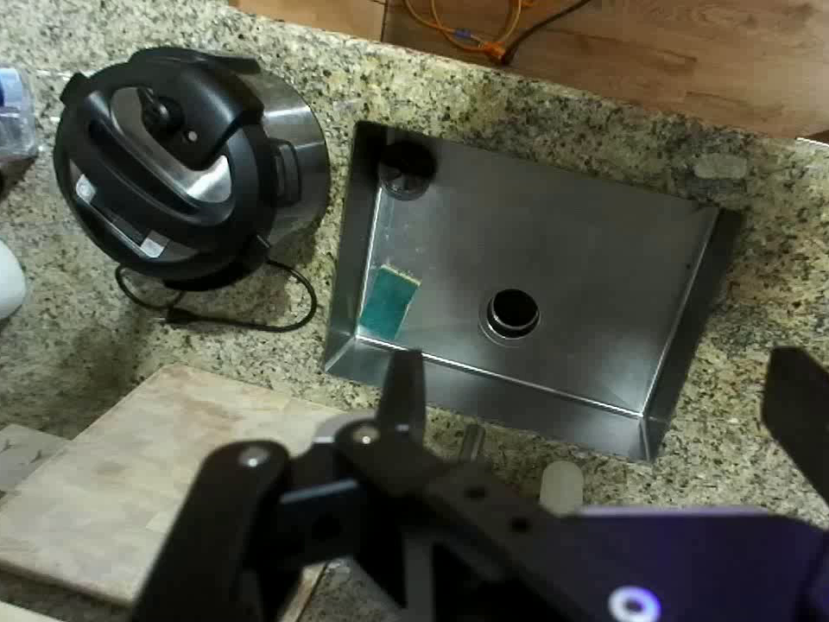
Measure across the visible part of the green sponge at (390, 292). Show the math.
Real size ≈ 11.8 cm
Opposite edges: (372, 332), (400, 271)
Apparent size = sqrt((400 - 372)^2 + (332 - 271)^2) = 67 px
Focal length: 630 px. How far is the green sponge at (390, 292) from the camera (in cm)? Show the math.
Distance from the camera = focal length * real size / apparent size = 630 * 11.8 / 67 = 111.0 cm
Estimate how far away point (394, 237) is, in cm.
102.4
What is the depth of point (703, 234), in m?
0.93
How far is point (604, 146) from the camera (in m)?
0.78
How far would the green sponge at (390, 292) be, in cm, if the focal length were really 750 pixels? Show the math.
Distance from the camera = focal length * real size / apparent size = 750 * 11.8 / 67 = 132.1 cm
